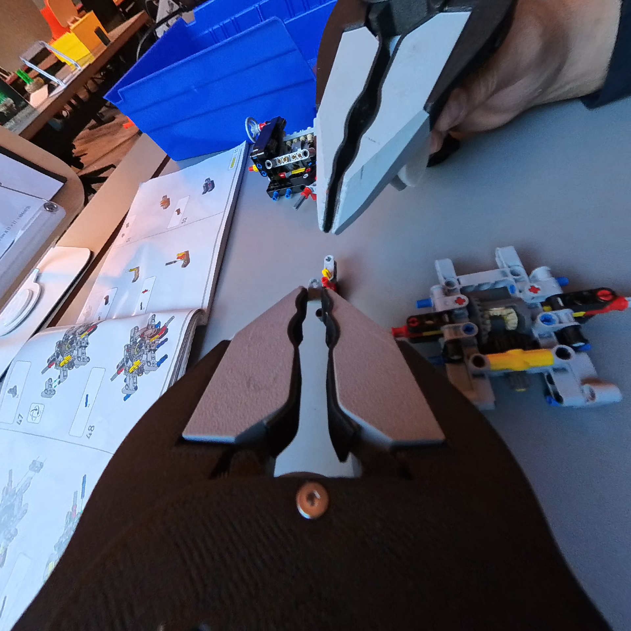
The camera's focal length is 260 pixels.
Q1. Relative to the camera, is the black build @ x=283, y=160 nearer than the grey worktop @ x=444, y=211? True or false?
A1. False.

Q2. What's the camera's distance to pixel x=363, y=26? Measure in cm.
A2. 13.4 centimetres.

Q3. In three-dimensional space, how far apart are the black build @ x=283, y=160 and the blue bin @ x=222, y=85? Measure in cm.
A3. 13.6 centimetres.

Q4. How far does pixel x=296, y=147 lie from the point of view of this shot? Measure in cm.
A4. 25.5 centimetres.

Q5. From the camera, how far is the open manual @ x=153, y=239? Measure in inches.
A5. 12.9 inches.

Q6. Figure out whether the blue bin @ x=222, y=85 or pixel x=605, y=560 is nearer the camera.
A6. Pixel x=605, y=560.

